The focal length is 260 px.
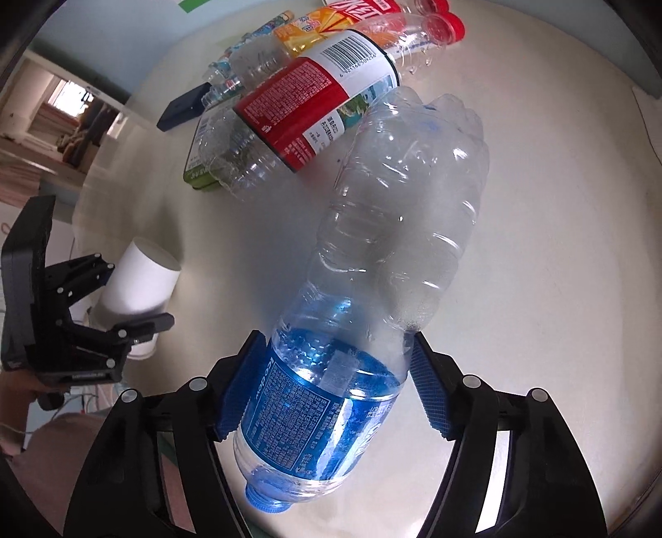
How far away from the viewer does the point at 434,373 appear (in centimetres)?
8.5

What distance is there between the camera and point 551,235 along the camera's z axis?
112 millimetres

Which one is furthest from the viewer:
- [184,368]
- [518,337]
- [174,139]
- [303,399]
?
[174,139]

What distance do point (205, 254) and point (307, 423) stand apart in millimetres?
161

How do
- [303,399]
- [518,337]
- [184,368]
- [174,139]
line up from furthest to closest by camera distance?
[174,139] > [184,368] > [518,337] > [303,399]

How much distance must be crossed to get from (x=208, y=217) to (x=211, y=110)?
109 mm

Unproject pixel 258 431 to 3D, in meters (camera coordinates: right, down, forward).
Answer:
(-0.032, 0.068, 0.091)

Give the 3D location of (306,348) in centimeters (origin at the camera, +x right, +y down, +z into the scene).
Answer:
(-1.0, 2.9, 9.4)

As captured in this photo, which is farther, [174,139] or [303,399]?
[174,139]

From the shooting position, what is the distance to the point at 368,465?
0.425 feet

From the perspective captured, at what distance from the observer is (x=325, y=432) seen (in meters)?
0.086

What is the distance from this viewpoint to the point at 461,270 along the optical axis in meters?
0.132

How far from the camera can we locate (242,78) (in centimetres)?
17.0

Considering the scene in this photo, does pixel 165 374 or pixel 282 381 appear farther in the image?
pixel 165 374

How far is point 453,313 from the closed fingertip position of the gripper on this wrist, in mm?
68

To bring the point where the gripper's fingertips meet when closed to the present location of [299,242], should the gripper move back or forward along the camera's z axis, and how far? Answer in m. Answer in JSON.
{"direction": "forward", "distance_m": 0.036}

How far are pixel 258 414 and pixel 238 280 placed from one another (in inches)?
4.21

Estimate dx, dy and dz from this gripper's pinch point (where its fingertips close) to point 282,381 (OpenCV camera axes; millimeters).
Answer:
(-20, 5, -39)

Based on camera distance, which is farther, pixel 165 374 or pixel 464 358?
pixel 165 374

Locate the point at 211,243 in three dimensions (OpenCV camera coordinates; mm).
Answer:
(-100, -24, 193)

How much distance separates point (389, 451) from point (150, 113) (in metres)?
0.604

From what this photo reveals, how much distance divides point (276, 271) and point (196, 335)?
0.094 meters

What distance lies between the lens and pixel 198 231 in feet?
0.658

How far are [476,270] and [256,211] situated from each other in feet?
0.505

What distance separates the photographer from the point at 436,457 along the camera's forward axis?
0.385 ft

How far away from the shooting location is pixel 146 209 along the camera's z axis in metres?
0.246

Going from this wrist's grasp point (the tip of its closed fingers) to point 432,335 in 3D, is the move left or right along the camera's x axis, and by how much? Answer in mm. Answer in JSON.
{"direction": "right", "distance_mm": 55}
